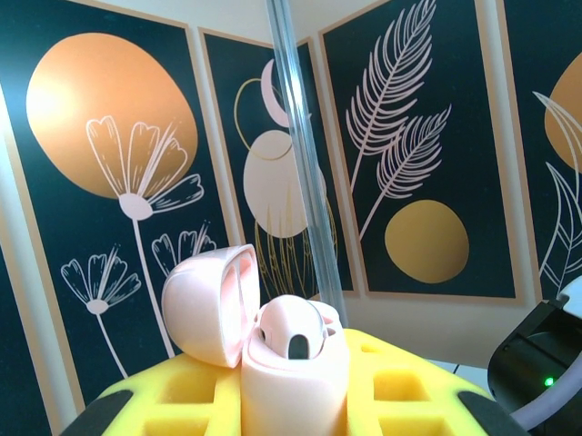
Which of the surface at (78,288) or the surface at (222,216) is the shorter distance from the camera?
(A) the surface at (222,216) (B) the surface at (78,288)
B
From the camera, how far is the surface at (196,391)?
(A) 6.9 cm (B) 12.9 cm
A
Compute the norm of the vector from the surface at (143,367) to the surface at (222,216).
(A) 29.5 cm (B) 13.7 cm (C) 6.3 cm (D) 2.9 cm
A
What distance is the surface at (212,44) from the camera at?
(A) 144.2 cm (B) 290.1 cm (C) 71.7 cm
C
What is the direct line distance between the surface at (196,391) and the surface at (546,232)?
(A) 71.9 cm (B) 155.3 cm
A
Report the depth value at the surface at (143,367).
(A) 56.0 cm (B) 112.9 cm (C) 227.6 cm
A
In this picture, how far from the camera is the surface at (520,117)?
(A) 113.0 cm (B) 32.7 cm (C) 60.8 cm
C
